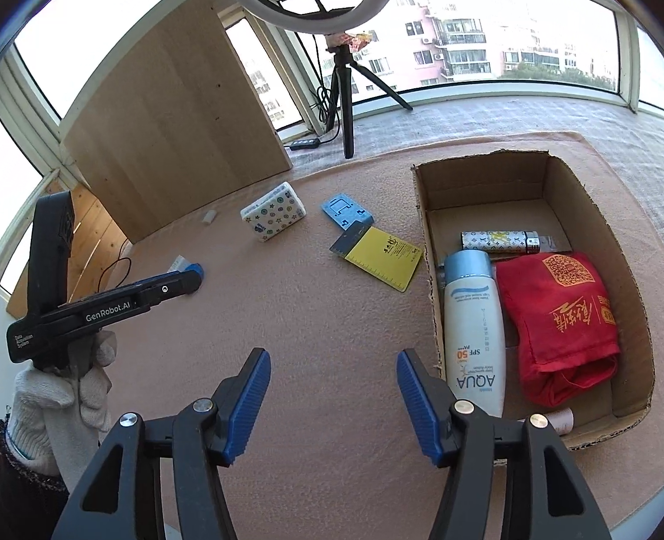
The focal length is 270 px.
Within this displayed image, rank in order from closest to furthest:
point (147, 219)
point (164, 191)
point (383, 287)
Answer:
point (383, 287), point (164, 191), point (147, 219)

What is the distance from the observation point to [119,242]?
0.65m

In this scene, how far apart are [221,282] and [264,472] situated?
0.832 ft

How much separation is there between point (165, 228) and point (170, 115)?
11.29 inches

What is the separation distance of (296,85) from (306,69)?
0.04 meters

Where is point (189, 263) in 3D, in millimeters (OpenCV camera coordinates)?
(-234, -13, 396)

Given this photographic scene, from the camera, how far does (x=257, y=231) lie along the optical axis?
34.8cm

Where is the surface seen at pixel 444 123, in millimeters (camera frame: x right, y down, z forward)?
(196, -259, 390)

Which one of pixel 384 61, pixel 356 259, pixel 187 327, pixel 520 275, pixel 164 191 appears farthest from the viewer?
pixel 164 191

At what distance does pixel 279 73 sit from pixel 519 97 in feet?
1.63

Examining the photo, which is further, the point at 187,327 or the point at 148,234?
the point at 148,234

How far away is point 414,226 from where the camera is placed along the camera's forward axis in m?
0.28

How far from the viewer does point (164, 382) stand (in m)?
0.29

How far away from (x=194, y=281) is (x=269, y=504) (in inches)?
8.58

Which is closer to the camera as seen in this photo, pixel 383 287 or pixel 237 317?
pixel 383 287

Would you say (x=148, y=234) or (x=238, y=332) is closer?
(x=238, y=332)

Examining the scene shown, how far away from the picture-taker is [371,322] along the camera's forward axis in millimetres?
241

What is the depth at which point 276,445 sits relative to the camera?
20.2 centimetres

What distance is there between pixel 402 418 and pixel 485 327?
3.73 inches

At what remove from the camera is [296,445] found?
197 mm

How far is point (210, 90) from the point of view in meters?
0.35

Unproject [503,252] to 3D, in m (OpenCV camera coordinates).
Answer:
(0.160, -0.018, 0.214)

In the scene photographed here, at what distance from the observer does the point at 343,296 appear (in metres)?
0.27
